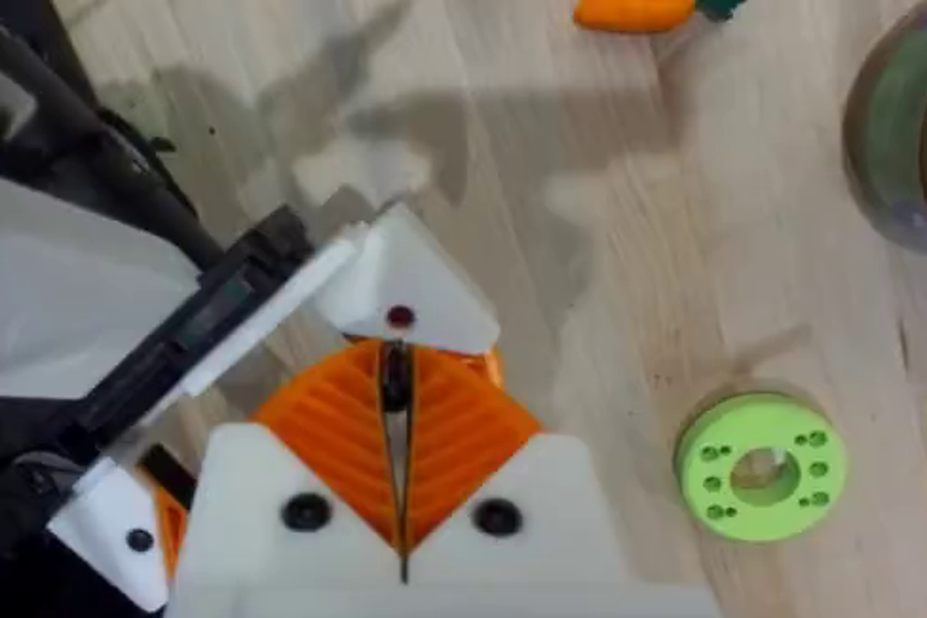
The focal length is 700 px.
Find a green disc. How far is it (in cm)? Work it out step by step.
Location: (758, 504)
Edges: (677, 467), (846, 467)
Apparent span = 846 − 677 = 169 px
Physical span ≈ 9.1 cm
Distance from the camera = focal length × physical span ÷ apparent span = 700 × 9.1 ÷ 169 = 37.7 cm
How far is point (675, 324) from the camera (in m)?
0.39
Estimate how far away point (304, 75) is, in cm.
37.4
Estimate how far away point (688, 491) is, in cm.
40.2
